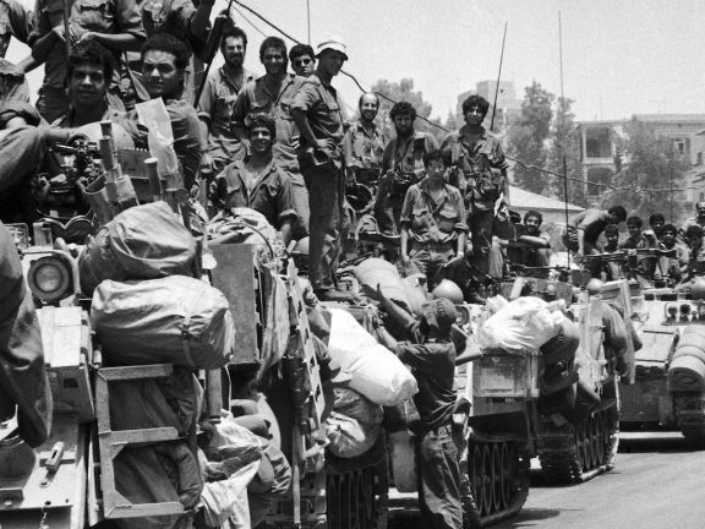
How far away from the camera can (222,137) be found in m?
15.7

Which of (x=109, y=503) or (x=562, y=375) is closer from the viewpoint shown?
(x=109, y=503)

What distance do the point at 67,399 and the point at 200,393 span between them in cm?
73

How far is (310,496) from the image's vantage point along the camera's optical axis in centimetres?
1232

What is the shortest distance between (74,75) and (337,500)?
509 cm

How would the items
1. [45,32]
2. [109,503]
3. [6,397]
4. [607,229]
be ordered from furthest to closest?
[607,229] → [45,32] → [109,503] → [6,397]

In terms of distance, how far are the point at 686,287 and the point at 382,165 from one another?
8.75 m

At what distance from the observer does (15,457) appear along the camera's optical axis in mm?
6986

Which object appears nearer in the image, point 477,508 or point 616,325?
point 477,508

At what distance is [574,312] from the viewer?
20986mm

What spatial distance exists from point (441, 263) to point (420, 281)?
11.7 feet

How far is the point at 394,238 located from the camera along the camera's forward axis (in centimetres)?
1894

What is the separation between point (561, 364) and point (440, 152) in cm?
265

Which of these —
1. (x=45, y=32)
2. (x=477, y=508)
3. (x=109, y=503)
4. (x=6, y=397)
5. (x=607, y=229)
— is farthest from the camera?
(x=607, y=229)

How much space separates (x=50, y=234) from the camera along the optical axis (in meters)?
8.28

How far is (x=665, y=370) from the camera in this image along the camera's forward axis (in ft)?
86.0

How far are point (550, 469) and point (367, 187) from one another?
14.2 ft

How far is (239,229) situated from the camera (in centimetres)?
1051

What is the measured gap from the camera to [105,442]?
7.43 metres

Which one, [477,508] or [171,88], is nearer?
[171,88]

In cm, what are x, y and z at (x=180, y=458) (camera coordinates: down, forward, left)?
(77, 768, 68)

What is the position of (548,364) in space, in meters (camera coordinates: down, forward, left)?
(1.01, 19.52, -1.98)

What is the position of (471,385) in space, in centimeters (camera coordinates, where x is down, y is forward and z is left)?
(111, 1774, -110)
